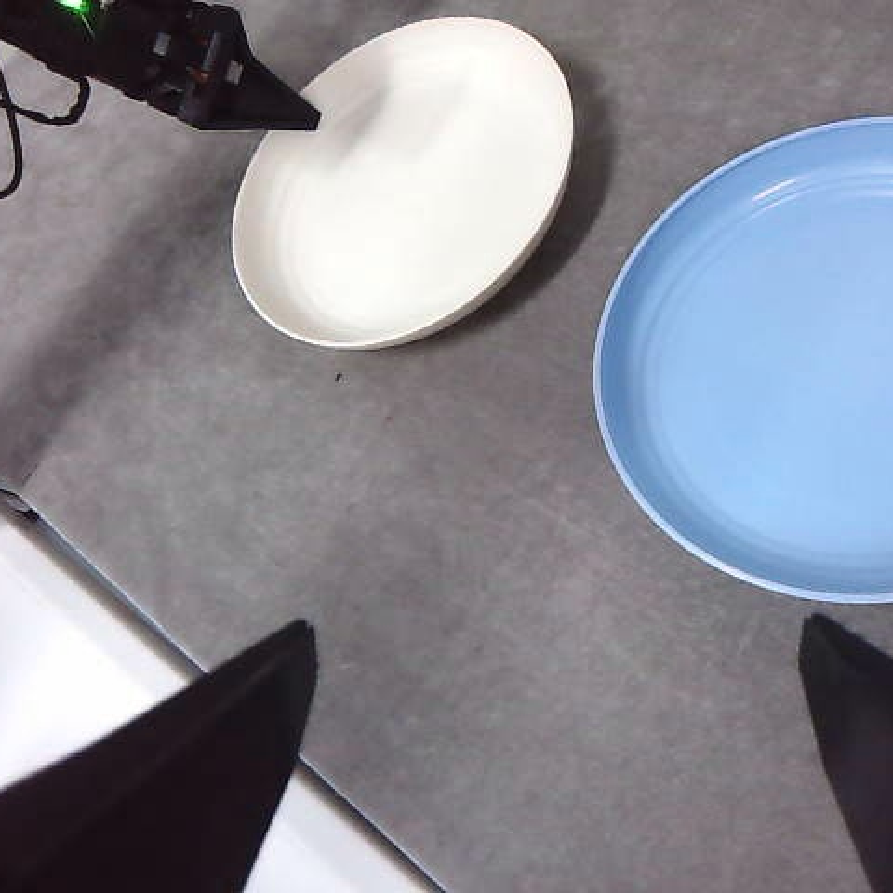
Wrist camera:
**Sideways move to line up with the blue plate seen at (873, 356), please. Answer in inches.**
4.9 inches to the right

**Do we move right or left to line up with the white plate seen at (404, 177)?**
left

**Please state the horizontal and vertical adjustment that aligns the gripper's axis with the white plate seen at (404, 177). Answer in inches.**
3.3 inches to the left, 1.6 inches up

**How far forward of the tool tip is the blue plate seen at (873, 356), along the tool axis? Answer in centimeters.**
21.8 centimeters

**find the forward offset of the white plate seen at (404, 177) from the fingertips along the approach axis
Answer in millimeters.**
378 millimeters

